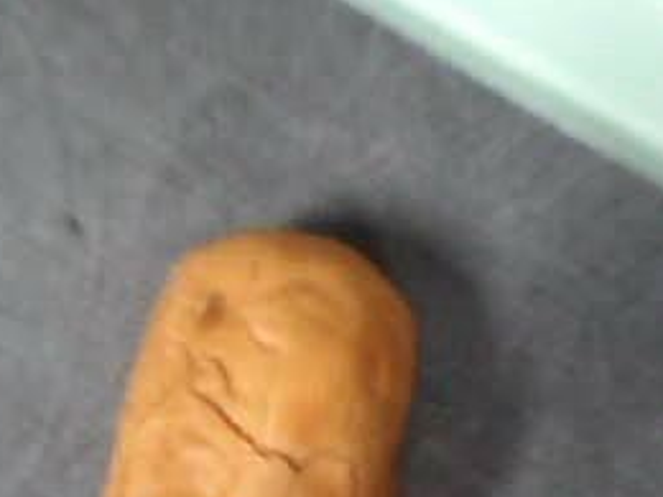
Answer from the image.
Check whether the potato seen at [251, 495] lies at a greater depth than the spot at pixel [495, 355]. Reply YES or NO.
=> NO
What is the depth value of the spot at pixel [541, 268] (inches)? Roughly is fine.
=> 9 inches
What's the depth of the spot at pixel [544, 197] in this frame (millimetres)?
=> 219 millimetres
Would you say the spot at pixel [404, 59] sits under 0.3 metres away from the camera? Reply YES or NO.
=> YES
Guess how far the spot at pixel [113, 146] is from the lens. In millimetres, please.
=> 238 millimetres
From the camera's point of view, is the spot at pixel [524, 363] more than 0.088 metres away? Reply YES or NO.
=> YES
